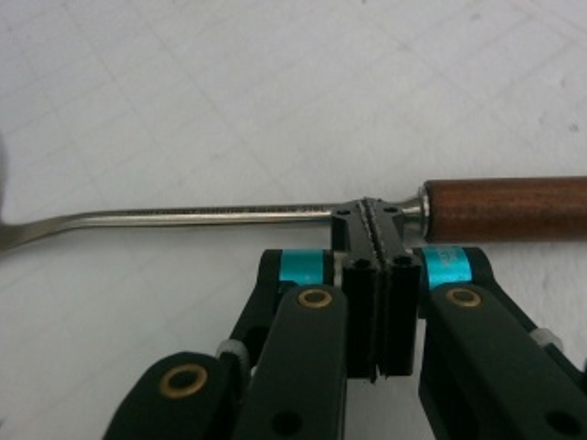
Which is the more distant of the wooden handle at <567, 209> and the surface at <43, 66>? the surface at <43, 66>
